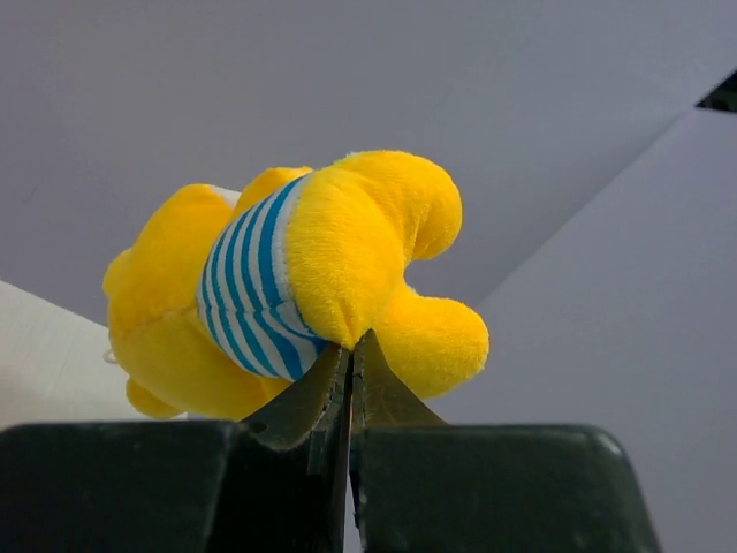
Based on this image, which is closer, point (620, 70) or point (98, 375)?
point (98, 375)

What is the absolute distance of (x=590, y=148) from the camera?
0.60 meters

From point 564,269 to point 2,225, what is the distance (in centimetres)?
66.5

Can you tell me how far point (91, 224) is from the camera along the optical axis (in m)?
0.48

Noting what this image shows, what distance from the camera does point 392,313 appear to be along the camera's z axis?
15.0 centimetres

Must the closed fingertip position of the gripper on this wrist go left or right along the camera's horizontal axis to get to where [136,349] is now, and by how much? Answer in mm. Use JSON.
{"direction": "left", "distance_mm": 88}

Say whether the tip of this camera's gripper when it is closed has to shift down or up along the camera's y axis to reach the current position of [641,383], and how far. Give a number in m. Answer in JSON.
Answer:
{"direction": "down", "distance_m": 0.093}

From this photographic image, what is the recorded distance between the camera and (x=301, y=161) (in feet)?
1.68

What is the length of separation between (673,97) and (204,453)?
0.73 metres

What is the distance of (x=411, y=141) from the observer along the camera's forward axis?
0.53 metres

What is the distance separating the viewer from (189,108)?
0.46 meters

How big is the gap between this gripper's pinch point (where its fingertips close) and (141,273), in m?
0.10

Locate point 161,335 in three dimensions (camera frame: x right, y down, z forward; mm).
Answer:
(-80, 21, 173)

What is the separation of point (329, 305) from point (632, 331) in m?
0.51

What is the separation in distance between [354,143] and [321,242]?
0.41m

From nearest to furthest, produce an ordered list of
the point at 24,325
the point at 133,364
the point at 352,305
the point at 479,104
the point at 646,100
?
the point at 352,305 < the point at 133,364 < the point at 24,325 < the point at 479,104 < the point at 646,100

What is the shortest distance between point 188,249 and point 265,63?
33.8 centimetres

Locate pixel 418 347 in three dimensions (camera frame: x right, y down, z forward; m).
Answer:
(0.016, 0.022, 0.148)

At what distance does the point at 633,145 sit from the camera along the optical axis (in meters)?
0.61

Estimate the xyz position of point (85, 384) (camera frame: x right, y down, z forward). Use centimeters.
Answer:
(-19.5, 7.2, 30.8)

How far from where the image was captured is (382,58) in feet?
1.56

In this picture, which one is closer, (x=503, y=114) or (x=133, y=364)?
(x=133, y=364)

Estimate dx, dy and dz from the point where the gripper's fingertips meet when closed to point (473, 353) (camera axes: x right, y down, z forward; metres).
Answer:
(0.041, 0.006, 0.007)

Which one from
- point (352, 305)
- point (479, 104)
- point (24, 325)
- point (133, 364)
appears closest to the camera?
point (352, 305)

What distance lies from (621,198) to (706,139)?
117 millimetres

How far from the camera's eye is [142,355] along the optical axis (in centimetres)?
17.8

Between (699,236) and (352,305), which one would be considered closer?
(352,305)
